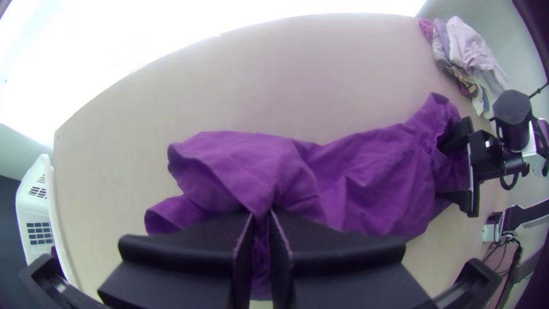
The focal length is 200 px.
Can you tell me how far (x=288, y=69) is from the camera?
0.975 feet

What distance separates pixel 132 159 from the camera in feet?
0.859

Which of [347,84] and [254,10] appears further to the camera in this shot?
[254,10]

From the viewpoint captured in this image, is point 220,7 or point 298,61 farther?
point 220,7

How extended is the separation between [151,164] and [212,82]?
15.7 cm

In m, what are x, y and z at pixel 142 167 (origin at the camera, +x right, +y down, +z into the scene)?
(-0.178, 0.014, 0.260)

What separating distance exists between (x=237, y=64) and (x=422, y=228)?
0.404 metres

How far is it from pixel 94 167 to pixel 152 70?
209 millimetres

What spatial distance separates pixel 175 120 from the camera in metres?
0.276

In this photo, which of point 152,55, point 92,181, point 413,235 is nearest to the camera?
point 413,235

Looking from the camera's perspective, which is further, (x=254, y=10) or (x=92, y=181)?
(x=254, y=10)

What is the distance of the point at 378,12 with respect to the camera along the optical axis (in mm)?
354

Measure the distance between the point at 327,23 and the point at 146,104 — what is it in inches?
15.26

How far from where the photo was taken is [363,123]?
10.95 inches

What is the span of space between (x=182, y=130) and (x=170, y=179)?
0.073 metres

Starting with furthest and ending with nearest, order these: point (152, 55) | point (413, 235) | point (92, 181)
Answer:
point (152, 55)
point (92, 181)
point (413, 235)

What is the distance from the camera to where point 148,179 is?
256 mm

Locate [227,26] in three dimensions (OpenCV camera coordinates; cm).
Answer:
(-6.5, -25.8, 32.2)

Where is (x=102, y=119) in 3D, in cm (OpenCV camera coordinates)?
(-29.7, -7.3, 27.8)

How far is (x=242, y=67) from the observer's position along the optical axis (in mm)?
297

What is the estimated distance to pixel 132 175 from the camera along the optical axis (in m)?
0.256

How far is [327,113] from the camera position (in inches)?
11.04

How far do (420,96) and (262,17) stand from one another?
0.366 m
